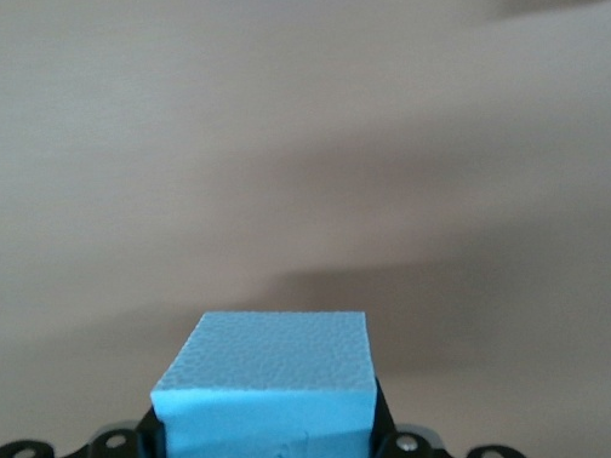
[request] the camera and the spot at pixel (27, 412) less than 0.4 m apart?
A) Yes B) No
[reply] A)
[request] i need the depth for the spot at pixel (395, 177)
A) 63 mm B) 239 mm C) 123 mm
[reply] B)
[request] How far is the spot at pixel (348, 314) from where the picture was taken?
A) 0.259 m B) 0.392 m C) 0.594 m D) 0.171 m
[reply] D)
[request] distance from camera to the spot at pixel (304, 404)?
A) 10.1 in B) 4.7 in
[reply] B)
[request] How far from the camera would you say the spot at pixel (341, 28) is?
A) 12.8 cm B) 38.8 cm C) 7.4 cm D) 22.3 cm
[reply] D)
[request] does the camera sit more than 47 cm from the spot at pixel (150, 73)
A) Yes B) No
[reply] B)
